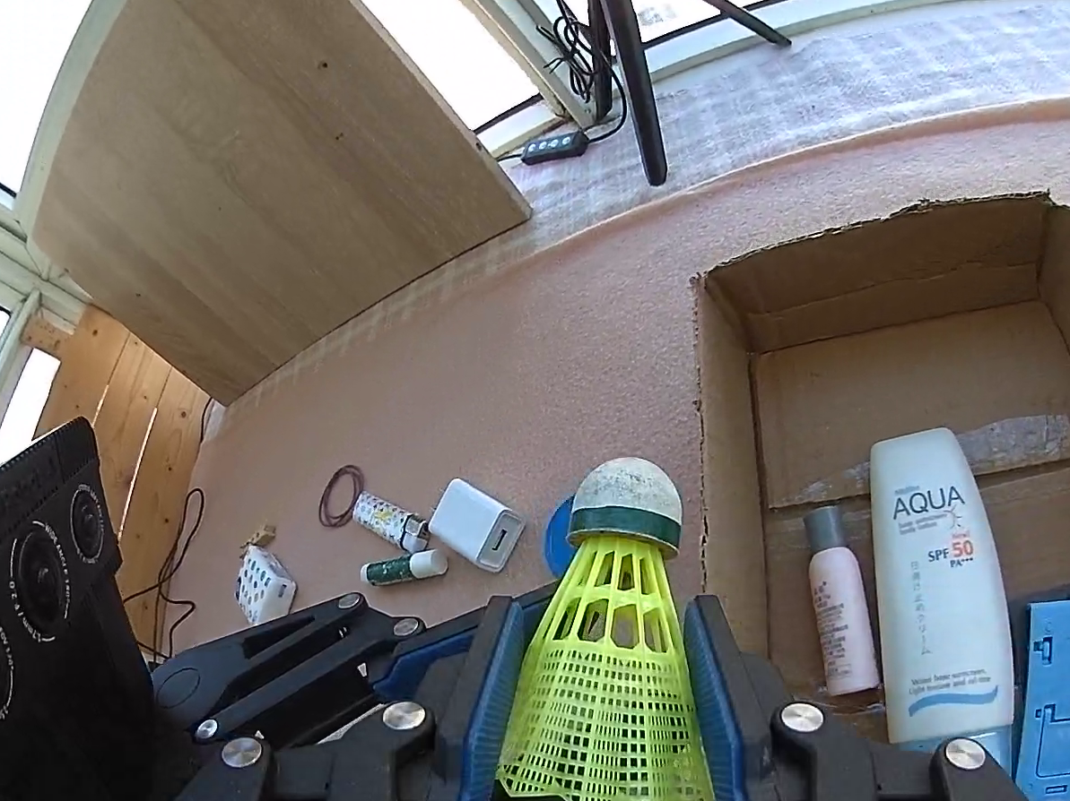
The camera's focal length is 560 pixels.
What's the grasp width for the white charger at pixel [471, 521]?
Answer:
3.5 cm
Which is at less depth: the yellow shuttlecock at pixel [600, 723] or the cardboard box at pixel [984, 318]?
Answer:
the yellow shuttlecock
